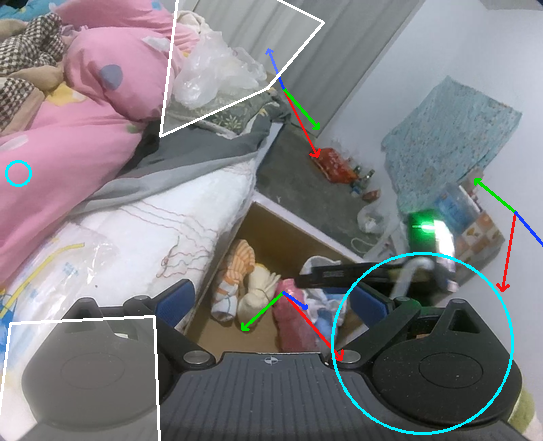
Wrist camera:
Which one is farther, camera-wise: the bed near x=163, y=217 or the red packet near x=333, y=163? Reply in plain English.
The red packet, I'd say.

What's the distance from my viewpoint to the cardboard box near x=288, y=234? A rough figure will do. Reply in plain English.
It's about 376 millimetres away.

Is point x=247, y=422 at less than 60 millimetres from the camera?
Yes.

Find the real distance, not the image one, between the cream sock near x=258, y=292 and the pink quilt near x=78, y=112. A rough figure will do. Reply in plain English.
That's roughly 381 millimetres.

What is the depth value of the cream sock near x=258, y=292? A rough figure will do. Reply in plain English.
333 millimetres from the camera.

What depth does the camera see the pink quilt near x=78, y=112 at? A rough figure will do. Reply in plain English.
Estimated at 274 millimetres.

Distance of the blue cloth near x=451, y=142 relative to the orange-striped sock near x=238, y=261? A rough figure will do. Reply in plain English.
They're about 1798 millimetres apart.

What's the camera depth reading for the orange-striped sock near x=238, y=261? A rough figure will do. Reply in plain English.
The camera is 356 millimetres from the orange-striped sock near x=238, y=261.

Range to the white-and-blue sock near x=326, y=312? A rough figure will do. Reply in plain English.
Roughly 365 millimetres from the viewpoint.

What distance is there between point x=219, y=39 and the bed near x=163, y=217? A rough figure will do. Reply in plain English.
It's about 470 millimetres.

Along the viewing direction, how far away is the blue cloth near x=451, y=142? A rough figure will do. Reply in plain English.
Roughly 1412 millimetres.

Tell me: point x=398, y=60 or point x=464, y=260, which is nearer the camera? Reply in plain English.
Point x=464, y=260 is closer to the camera.

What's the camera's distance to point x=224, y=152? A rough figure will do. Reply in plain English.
472 millimetres from the camera.

